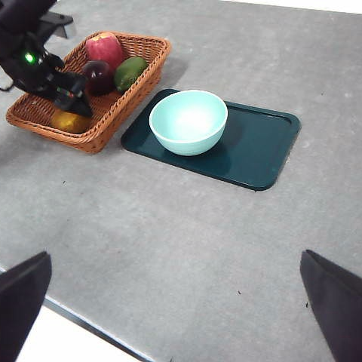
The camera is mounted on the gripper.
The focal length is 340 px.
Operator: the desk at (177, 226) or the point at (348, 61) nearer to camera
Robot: The desk at (177, 226), by the look of it.
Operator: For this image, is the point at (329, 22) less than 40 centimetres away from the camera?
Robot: Nope
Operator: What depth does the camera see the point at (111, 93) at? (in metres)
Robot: About 0.657 metres.
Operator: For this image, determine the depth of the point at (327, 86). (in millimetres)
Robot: About 607 millimetres.
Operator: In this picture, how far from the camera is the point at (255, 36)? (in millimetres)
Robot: Roughly 737 millimetres.
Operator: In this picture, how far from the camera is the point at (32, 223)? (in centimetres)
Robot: About 50.3 centimetres.
